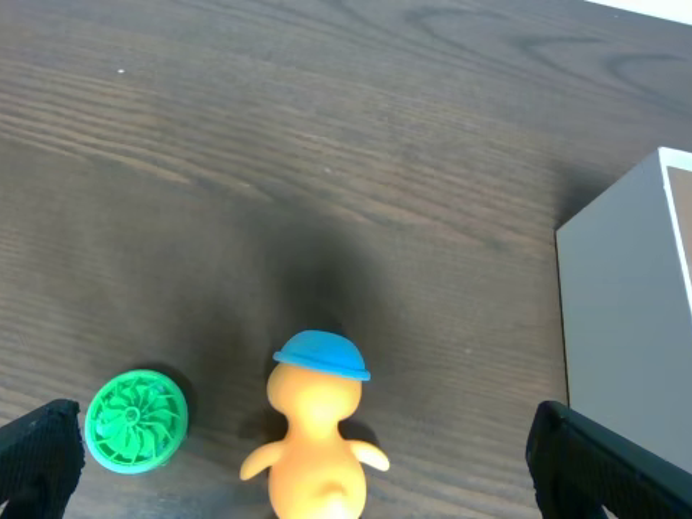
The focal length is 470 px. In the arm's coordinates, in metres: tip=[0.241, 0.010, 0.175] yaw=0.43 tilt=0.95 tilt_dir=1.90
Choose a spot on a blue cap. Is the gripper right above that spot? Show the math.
Blue cap: at (316, 351)
Spot straight below the gripper: (252, 474)
Gap right in the picture ≈ 0.030 m
Gap up in the picture ≈ 0.060 m
Picture right, in the arm's axes = (cos(yaw), sin(yaw)) = (cos(0.43), sin(0.43)) = (0.909, 0.417)
Picture up, in the arm's axes = (-sin(yaw), cos(yaw)) = (-0.417, 0.909)
Move = gap right * picture right + gap up * picture up = 0.030 * (0.909, 0.417) + 0.060 * (-0.417, 0.909) = (0.002, 0.067) m
Target = tip + move = (0.241, 0.010) + (0.002, 0.067) = (0.243, 0.077) m
Length of the move = sqrt(0.002^2 + 0.067^2) = 0.067 m
Lined up (within 0.02 m)? 0.067 >= 0.02, so no
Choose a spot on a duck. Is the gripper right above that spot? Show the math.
Duck: at (313, 460)
Spot straight below the gripper: (252, 474)
Gap right in the picture ≈ 0.029 m
Gap up in the picture ≈ 0.005 m
Picture right, in the arm's axes = (cos(yaw), sin(yaw)) = (cos(0.43), sin(0.43)) = (0.909, 0.417)
Picture up, in the arm's axes = (-sin(yaw), cos(yaw)) = (-0.417, 0.909)
Move = gap right * picture right + gap up * picture up = 0.029 * (0.909, 0.417) + 0.005 * (-0.417, 0.909) = (0.024, 0.017) m
Target = tip + move = (0.241, 0.010) + (0.024, 0.017) = (0.265, 0.027) m
Length of the move = sqrt(0.024^2 + 0.017^2) = 0.029 m
Lined up (within 0.02 m)? 0.029 >= 0.02, so no
